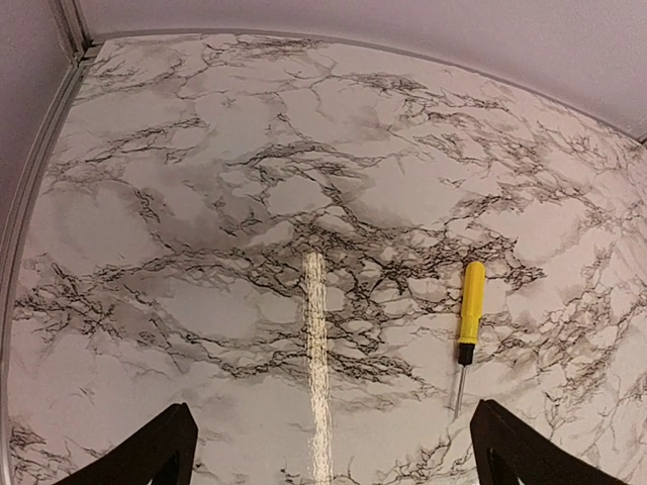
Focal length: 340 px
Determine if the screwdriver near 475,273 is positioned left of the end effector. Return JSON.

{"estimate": false}

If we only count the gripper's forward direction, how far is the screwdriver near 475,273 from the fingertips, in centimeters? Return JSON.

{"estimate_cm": 20.5}

